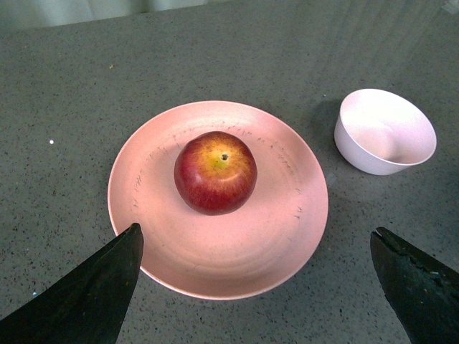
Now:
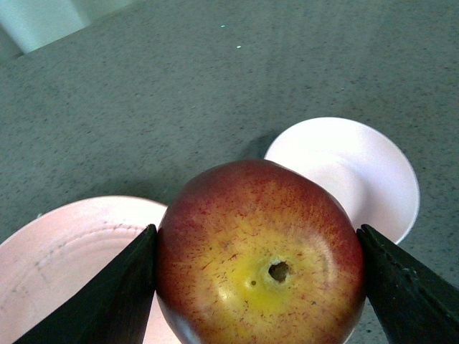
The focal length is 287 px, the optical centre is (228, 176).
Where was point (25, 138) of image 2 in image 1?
[160, 63]
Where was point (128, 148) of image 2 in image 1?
[236, 86]
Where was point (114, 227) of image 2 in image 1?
[229, 127]
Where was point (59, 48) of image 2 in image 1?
[184, 13]
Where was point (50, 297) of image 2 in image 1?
hidden
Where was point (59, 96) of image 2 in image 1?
[185, 43]
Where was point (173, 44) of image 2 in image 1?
[268, 31]
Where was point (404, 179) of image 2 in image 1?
[427, 134]
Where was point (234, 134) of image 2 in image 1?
[310, 95]
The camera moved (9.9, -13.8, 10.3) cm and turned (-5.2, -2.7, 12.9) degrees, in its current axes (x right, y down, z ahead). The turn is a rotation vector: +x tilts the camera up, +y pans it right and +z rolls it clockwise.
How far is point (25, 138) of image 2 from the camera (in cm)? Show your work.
Same point in image 1: (160, 63)
Lens distortion: small
Without the rotation = (160, 63) rotated by (5.2, 2.7, -12.9) degrees = (145, 51)
Shift in x = 145 − 25 = 120 px
Pixels from centre = 145 − 228 = -83 px
Depth = (focal length × move right − pixels from centre × move ahead) / shift = (287 × 9.9 − (-83) × 10.3) / 120 = (2841.3 − (-854.9)) / 120 = 3696.2 / 120 = 30.8 cm
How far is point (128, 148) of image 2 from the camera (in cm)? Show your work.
Same point in image 1: (236, 86)
Lens distortion: small
Without the rotation = (236, 86) rotated by (5.2, 2.7, -12.9) degrees = (226, 56)
Shift in x = 226 − 128 = 98 px
Pixels from centre = 226 − 228 = -2 px
Depth = (focal length × move right − pixels from centre × move ahead) / shift = (287 × 9.9 − (-2) × 10.3) / 98 = (2841.3 − (-20.6)) / 98 = 2861.9 / 98 = 29.2 cm
